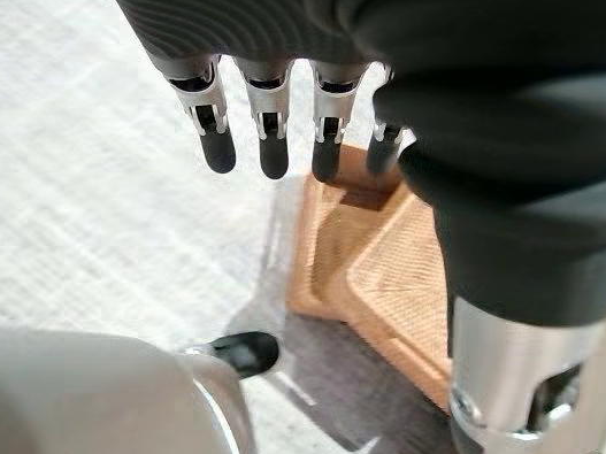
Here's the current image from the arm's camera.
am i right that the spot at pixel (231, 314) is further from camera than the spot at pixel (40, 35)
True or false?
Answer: false
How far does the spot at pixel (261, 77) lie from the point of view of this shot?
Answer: approx. 131 mm
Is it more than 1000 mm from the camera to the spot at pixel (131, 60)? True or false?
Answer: false
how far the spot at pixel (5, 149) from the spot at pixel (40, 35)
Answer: approx. 239 mm
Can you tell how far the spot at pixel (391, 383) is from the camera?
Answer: approx. 591 mm
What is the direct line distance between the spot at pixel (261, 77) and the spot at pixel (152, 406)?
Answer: approx. 111 mm
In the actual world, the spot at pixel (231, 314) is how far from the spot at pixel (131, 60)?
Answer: approx. 517 mm
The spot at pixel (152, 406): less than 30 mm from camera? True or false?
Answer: false
